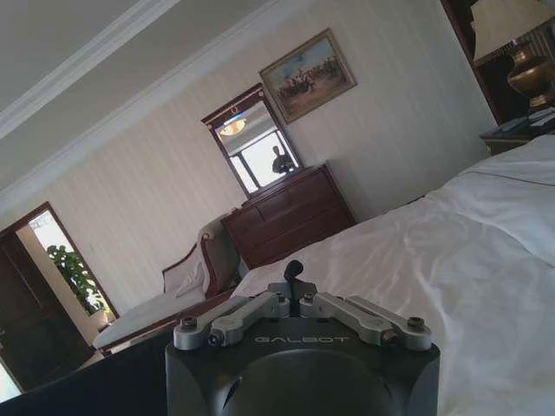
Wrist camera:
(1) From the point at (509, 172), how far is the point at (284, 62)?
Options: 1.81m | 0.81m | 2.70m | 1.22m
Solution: 2.70m
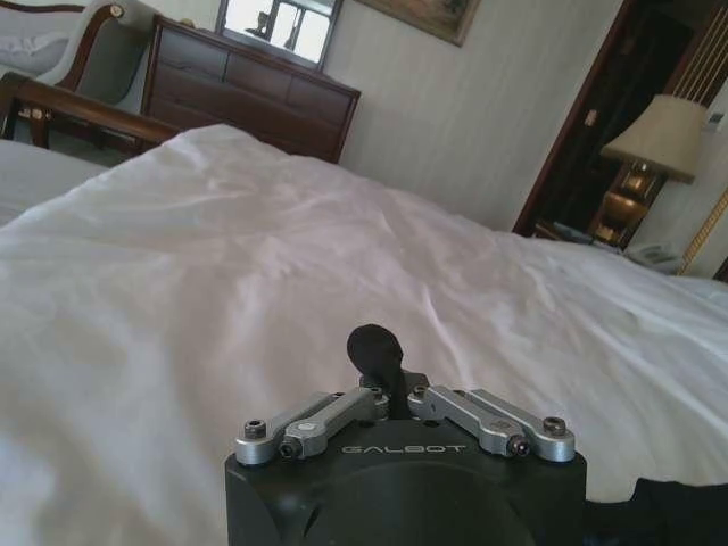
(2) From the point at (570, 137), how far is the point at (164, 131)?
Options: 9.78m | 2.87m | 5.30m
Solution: 2.87m
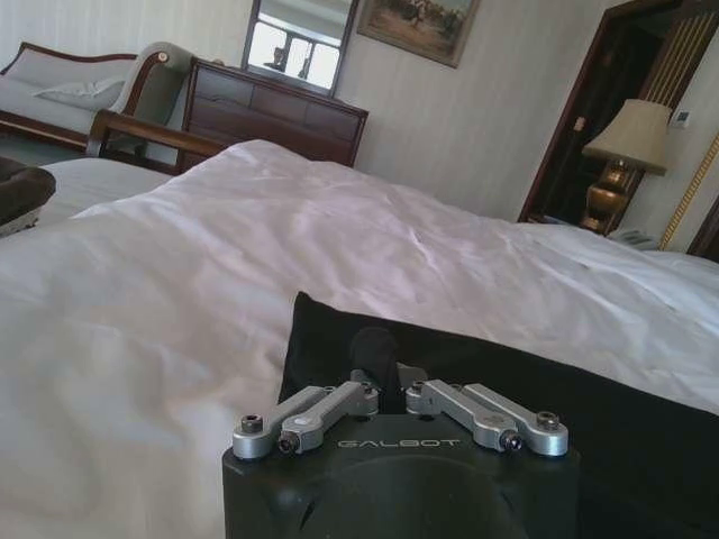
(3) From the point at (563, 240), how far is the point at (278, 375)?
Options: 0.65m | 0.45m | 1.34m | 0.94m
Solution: 1.34m
